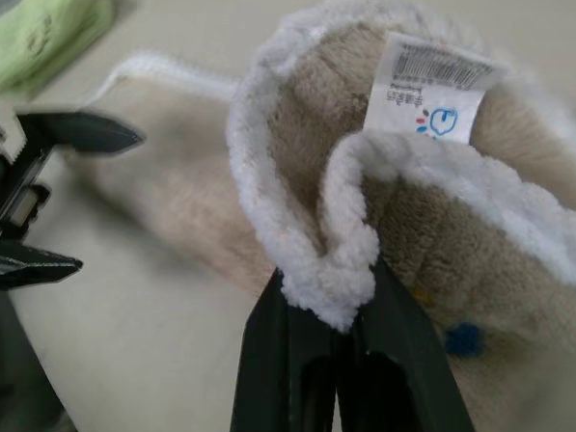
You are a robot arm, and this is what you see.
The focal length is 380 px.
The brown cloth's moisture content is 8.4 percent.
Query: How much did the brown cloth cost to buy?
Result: The photo can't tell me that.
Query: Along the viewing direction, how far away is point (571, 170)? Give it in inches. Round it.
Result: ~4 in
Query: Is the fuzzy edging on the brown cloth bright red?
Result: No, the fuzzy edging is white.
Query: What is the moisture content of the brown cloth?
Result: 8.4 percent
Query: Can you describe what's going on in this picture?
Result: A dark gripper is pinching the white edge of a soft brown cloth on a pale surface. Another dark gripper is visible at the left, and a green fuzzy item sits in the upper left corner.
